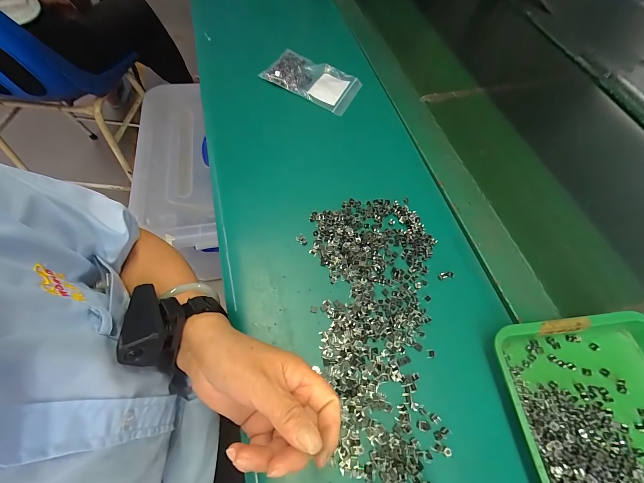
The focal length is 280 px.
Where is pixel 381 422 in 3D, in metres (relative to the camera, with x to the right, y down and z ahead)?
(0.054, 0.164, 0.253)

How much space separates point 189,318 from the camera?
24.5 centimetres

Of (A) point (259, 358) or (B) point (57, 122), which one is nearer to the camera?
(A) point (259, 358)

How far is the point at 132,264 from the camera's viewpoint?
29.2 centimetres

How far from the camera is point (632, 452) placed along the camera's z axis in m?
0.246

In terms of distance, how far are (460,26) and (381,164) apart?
1.762 ft

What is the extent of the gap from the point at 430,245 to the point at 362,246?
0.089m

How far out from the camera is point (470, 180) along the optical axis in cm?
41.1

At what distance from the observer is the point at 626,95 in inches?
20.64

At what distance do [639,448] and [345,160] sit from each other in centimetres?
55.5

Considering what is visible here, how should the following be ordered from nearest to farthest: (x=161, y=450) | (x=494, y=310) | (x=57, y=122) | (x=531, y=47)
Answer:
(x=161, y=450) < (x=494, y=310) < (x=531, y=47) < (x=57, y=122)

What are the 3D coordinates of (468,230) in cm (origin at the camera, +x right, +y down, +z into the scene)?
(19.2, -1.5, 36.5)

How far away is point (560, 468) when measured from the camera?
0.238 metres

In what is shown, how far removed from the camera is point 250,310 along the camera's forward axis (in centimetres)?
29.3

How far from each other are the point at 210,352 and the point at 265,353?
0.042 m

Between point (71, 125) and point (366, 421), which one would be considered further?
point (71, 125)

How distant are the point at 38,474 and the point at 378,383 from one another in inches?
9.36

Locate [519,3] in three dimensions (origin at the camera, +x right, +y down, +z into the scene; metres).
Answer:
(0.531, -0.638, 0.749)

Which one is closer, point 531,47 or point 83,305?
point 83,305

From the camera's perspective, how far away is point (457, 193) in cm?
38.4

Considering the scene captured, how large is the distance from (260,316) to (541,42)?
3.955 ft

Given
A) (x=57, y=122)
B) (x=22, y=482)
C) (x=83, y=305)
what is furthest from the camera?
(x=57, y=122)

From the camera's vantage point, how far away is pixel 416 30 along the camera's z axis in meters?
0.733
